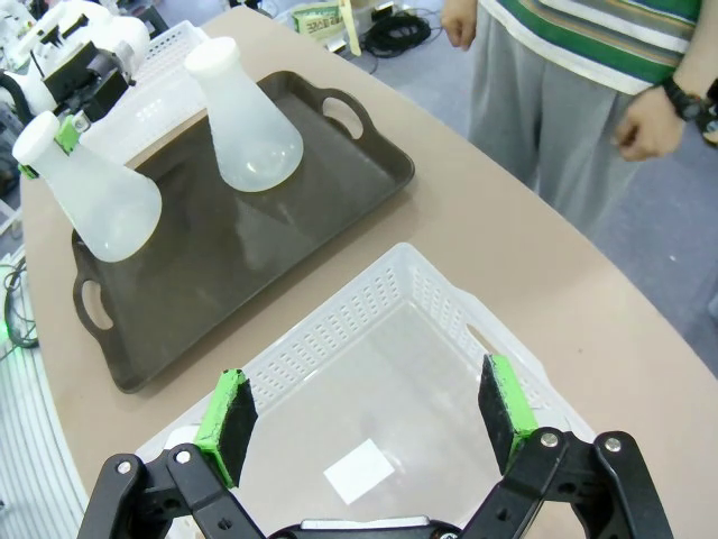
Question: Can you see whether the surface at (384, 171) or the held flask at (97, 198) is farther from the camera?
1) the surface at (384, 171) 2) the held flask at (97, 198)
Answer: 1

Question: For this image, determine the depth of the surface at (417, 392).
1) 0.342 m 2) 0.580 m
Answer: 1

Question: Depth reading at the surface at (395, 485)?
1) 0.626 m 2) 0.311 m
Answer: 2

Question: the surface at (168, 464) vs the surface at (131, 106), which is further away
1) the surface at (131, 106) 2) the surface at (168, 464)
Answer: 1

Question: How far back from the lens is the surface at (458, 491)?
1) 0.641 m 2) 0.141 m 3) 0.300 m
Answer: 3

